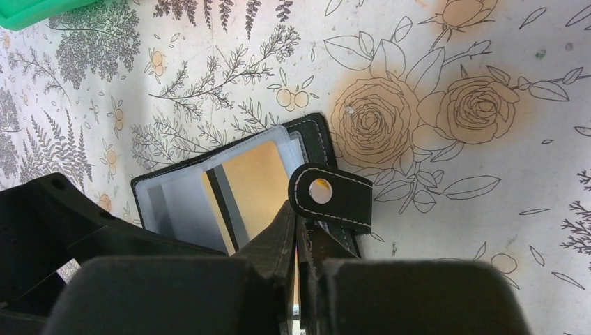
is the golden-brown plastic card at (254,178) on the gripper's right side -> no
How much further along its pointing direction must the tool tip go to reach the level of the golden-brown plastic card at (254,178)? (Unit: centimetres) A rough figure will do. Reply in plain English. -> Moving straight along its axis, the tool tip reaches the level of the golden-brown plastic card at (254,178) after 2 centimetres.
